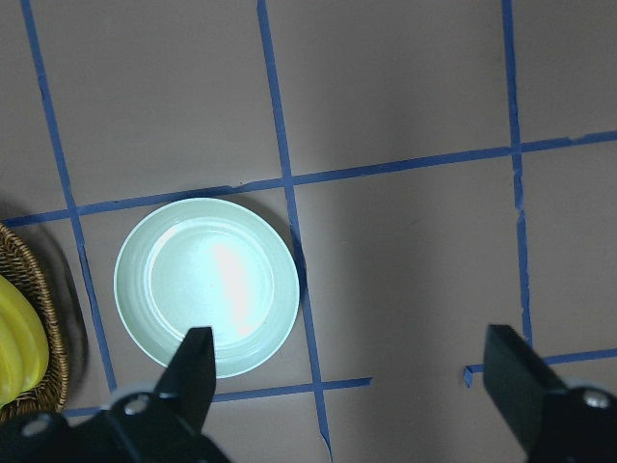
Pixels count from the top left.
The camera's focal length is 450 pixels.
Prompt: Looking at this photo, what's the depth of the point at [364, 17]?
(A) 0.686 metres (B) 0.279 metres (C) 0.437 metres
Response: C

Prompt: I want to know how far the point at [232, 244] is from the camera.
(A) 1.207 metres (B) 0.477 metres (C) 0.759 metres (D) 0.300 metres
Response: B

Prompt: Guess how far the point at [378, 388] is from the lens.
(A) 0.342 metres (B) 0.511 metres
Response: B

Prompt: Depth estimate for the point at [561, 271], please.
(A) 0.480 metres (B) 0.894 metres
Response: A

Prompt: Is the point at [561, 236] less than 0.7 metres out from the lens?
(A) No (B) Yes
Response: B

Prompt: What's the camera's distance to the point at [50, 43]?
(A) 0.135 metres (B) 0.452 metres (C) 0.202 metres (D) 0.302 metres
Response: B

Prompt: Can you estimate how far the point at [50, 43] is from the point at [232, 244]?
(A) 0.175 metres (B) 0.272 metres
Response: B

